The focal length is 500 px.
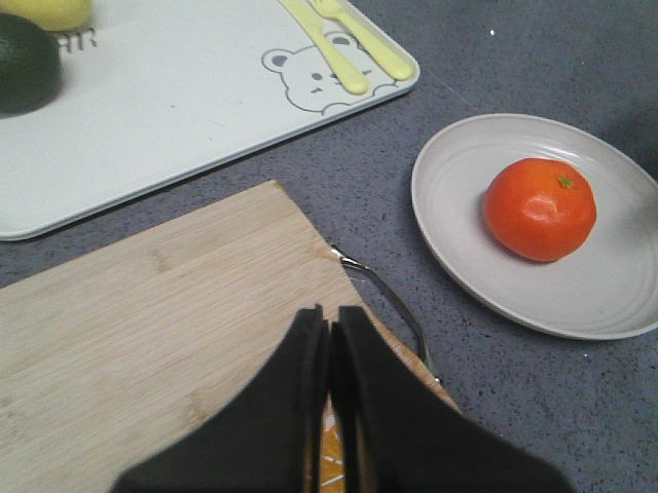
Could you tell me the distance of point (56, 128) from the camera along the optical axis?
384 mm

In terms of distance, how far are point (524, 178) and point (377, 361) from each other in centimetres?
28.0

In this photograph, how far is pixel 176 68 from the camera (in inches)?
17.45

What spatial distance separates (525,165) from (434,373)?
155mm

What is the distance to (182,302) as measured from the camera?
295 millimetres

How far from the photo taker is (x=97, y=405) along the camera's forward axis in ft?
0.840

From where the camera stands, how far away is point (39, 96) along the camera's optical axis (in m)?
0.384

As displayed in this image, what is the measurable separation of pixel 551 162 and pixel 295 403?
0.322m

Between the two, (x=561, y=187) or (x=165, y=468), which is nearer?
(x=165, y=468)

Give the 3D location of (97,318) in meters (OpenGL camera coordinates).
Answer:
(-0.130, -0.053, -0.283)

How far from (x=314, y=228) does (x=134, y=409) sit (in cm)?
15.1

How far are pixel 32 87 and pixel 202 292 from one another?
8.30 inches

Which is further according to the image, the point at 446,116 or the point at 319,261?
the point at 446,116

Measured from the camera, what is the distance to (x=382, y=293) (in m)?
0.330

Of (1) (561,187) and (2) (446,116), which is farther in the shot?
(2) (446,116)

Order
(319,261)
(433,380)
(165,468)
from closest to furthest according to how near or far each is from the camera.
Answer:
(165,468) → (433,380) → (319,261)

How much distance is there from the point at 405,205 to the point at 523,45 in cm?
27.6

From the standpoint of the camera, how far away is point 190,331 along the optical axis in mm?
285

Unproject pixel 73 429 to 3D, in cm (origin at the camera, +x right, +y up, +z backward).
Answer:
(-12.5, -10.1, -24.8)

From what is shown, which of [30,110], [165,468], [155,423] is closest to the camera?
[165,468]

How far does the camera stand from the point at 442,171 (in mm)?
398

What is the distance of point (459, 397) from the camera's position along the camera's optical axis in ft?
0.971

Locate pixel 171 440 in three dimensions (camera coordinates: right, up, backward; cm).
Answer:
(-7.8, -10.7, -25.0)
